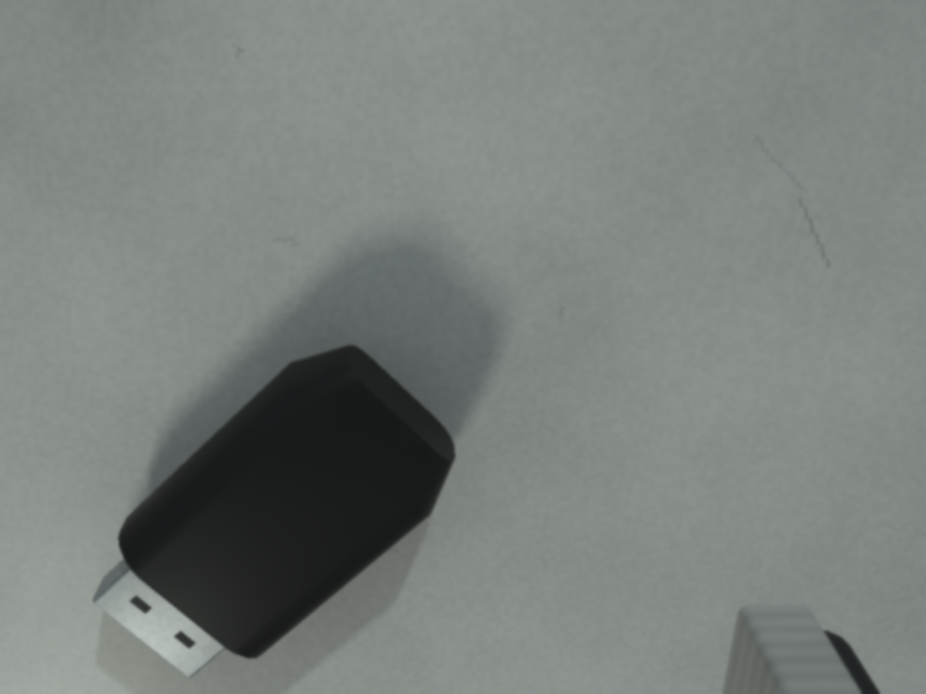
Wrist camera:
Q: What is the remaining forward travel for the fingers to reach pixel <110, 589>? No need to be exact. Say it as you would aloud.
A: Thirty-two millimetres.
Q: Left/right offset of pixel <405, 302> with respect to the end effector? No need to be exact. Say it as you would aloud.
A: Fifteen millimetres to the right.
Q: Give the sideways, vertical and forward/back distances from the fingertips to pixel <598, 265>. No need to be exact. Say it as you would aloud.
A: Thirty-five millimetres to the right / eighteen millimetres up / thirty-nine millimetres forward.
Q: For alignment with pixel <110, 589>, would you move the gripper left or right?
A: Left.
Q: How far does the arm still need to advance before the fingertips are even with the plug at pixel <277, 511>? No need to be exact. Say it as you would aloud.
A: Twenty-nine millimetres.
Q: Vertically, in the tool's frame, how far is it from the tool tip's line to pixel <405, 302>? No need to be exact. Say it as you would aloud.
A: Fourteen millimetres up.
